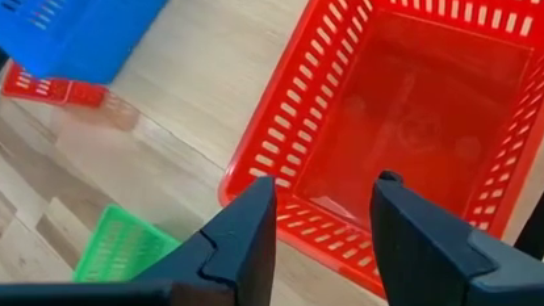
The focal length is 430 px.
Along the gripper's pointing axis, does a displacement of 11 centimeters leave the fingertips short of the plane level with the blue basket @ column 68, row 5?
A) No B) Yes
B)
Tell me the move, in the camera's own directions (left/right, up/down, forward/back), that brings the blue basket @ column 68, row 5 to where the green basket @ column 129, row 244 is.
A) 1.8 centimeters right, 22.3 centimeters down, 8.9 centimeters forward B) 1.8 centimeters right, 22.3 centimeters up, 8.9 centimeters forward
A)
